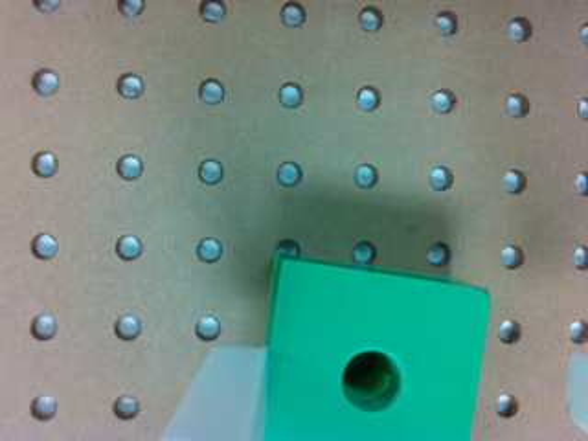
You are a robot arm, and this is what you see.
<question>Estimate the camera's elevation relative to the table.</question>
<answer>18 cm</answer>
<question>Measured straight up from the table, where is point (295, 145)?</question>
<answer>0 cm</answer>
